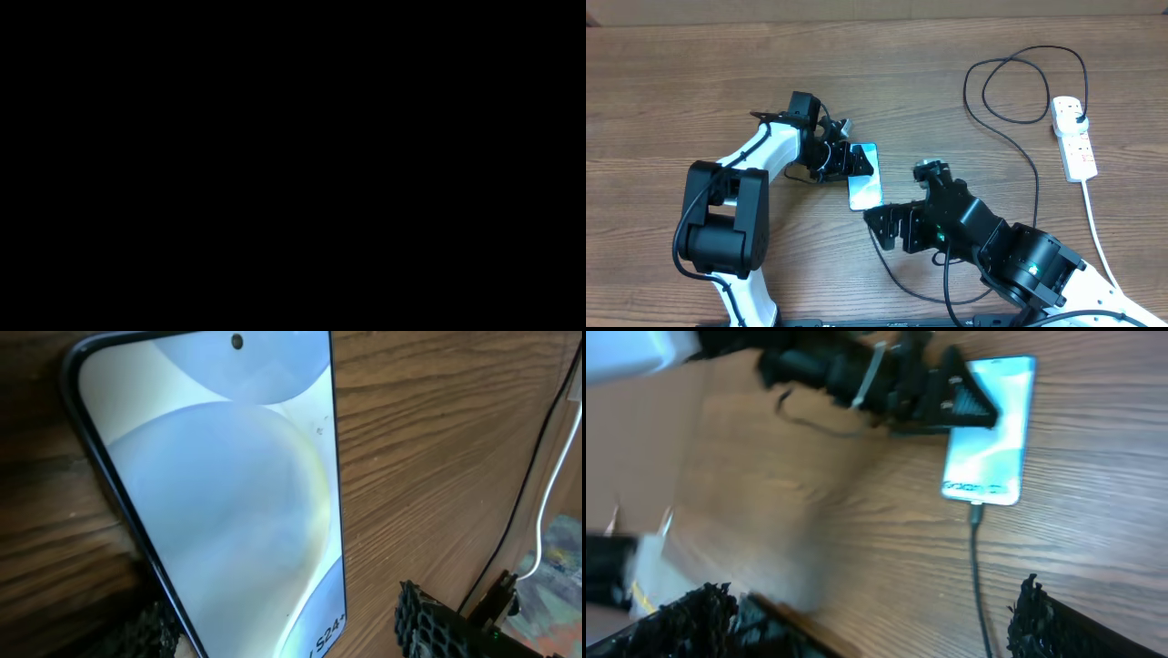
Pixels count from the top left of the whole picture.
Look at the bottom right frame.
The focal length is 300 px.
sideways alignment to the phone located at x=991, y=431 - Right: 12.3 cm
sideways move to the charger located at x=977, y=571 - Right: 10.5 cm
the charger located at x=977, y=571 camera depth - 30.1 cm
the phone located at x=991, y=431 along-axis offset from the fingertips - 23.9 cm
